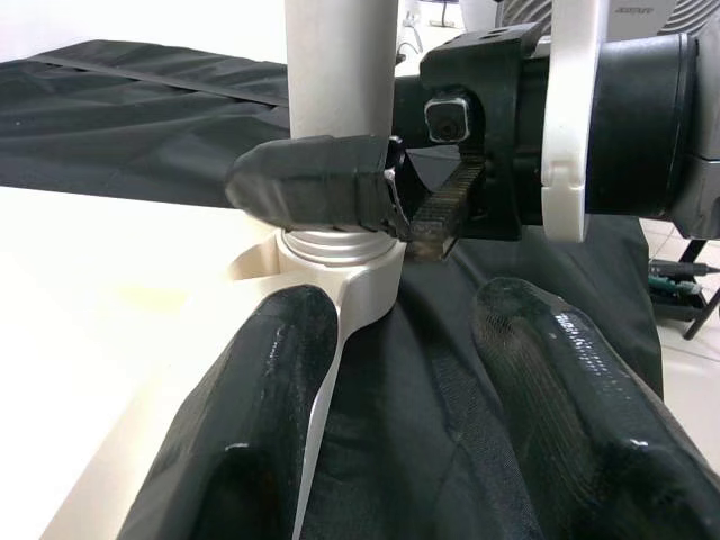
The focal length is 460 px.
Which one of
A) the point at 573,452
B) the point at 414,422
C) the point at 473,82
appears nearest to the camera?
the point at 573,452

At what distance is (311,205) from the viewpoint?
124mm

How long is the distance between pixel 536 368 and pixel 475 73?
79 millimetres

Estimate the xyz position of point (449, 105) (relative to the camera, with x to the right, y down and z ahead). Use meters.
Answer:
(0.022, -0.042, 0.117)

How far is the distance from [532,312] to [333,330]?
0.129ft

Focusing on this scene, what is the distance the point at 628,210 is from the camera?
118 millimetres

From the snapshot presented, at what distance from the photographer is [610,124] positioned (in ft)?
0.35

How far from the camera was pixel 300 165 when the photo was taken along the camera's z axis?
12.2cm

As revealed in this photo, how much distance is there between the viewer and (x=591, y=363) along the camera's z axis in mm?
63

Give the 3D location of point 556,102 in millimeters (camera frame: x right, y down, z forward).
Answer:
(44, -38, 104)

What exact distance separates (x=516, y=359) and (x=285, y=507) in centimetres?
4.2

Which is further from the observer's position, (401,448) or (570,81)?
(401,448)

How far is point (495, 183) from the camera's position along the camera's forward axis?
0.12 metres

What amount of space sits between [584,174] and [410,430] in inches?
3.91

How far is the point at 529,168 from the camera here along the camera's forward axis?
114 millimetres

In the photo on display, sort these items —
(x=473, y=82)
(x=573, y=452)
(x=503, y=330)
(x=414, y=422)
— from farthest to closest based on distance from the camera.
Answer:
(x=414, y=422), (x=473, y=82), (x=503, y=330), (x=573, y=452)

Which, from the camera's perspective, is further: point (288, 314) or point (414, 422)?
point (414, 422)

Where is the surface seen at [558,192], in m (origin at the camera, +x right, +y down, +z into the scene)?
(0.046, -0.018, 0.109)

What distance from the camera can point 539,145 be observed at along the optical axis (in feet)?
0.36

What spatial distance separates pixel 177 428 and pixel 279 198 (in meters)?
0.08

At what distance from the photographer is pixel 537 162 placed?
0.11 metres

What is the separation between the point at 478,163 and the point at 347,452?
99mm

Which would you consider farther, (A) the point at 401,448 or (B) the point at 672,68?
(A) the point at 401,448
